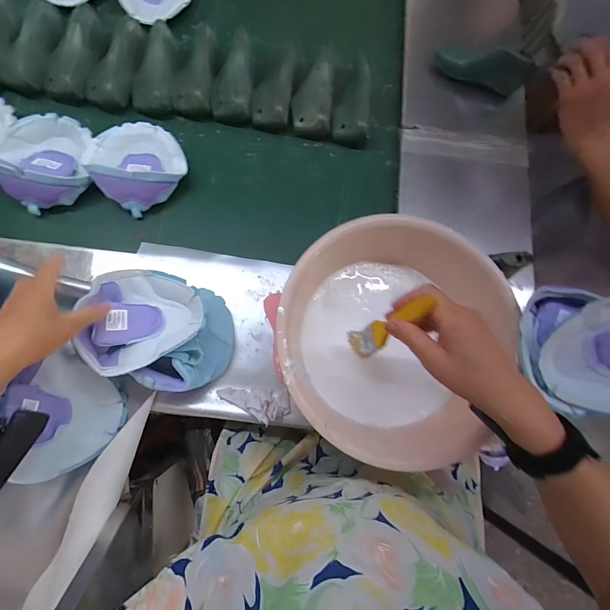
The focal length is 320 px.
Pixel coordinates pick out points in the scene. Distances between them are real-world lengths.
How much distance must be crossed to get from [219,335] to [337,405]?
0.664 feet

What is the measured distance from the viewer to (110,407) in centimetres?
45.1

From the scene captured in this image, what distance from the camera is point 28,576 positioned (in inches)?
15.81

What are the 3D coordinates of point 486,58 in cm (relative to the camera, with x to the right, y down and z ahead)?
(32.7, -44.4, 57.6)

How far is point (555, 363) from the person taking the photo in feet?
1.27

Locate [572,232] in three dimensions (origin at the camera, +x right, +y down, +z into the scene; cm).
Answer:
(64.4, -17.6, 76.9)

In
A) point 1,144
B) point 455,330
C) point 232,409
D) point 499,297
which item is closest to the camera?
point 455,330

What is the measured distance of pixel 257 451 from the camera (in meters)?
0.49

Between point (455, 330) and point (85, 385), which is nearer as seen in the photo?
point (455, 330)

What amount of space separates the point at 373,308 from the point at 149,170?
0.44 meters

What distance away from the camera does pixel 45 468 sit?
0.37m

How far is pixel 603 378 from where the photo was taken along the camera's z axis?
14.05 inches

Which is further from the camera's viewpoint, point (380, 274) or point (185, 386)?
point (380, 274)

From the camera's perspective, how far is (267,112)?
605 mm

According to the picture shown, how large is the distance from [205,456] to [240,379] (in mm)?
134

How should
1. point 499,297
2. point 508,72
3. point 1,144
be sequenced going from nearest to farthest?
point 499,297 → point 1,144 → point 508,72

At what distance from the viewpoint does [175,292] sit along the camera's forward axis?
457 mm

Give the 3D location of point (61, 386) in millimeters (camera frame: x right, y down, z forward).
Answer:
(-314, 106, 412)

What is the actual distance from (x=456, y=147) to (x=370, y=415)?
548 millimetres

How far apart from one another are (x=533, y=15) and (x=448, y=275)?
0.74m

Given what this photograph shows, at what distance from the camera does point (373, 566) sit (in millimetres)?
216

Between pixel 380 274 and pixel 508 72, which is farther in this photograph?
pixel 508 72

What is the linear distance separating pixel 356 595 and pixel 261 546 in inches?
2.98
